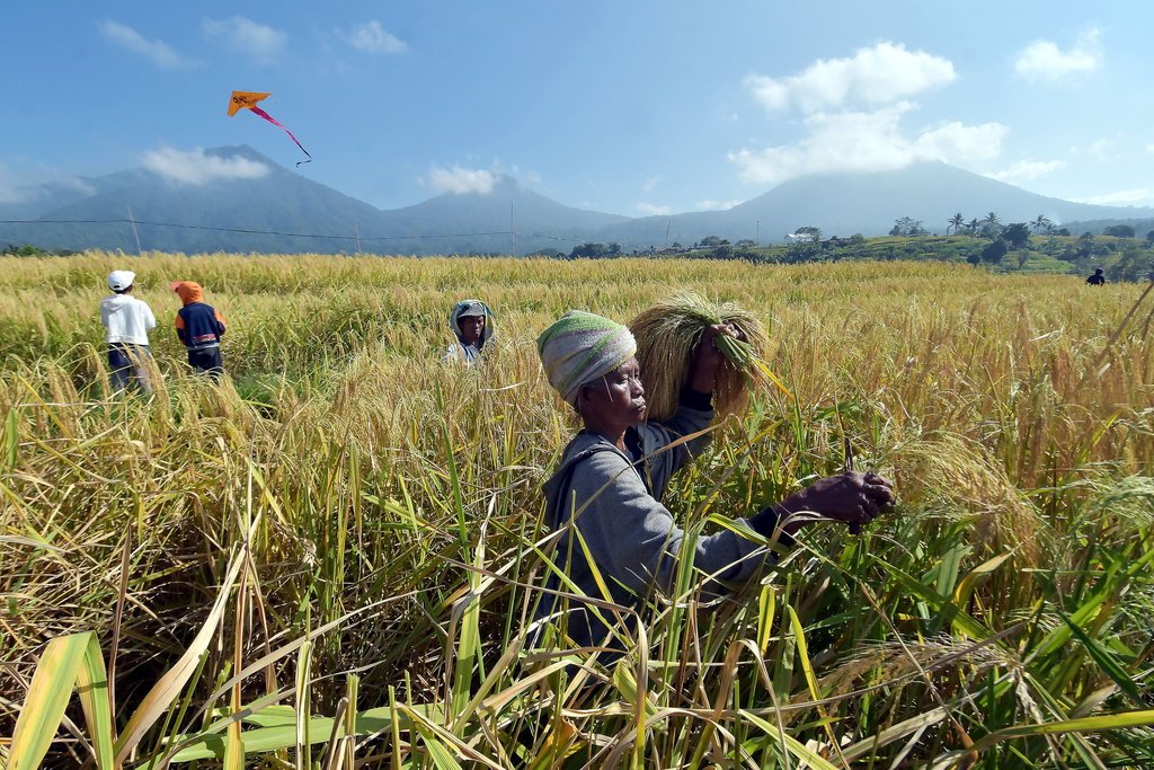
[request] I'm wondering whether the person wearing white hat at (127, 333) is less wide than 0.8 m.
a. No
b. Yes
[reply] b
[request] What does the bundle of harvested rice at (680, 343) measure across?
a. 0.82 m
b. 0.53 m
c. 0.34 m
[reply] c
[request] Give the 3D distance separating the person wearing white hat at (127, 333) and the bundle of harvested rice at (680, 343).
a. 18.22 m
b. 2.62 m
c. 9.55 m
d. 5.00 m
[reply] d
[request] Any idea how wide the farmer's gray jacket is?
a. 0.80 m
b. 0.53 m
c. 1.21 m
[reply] b
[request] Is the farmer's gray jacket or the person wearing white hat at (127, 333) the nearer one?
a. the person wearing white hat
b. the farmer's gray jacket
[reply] b
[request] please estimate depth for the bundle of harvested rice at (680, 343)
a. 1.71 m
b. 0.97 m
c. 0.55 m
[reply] a
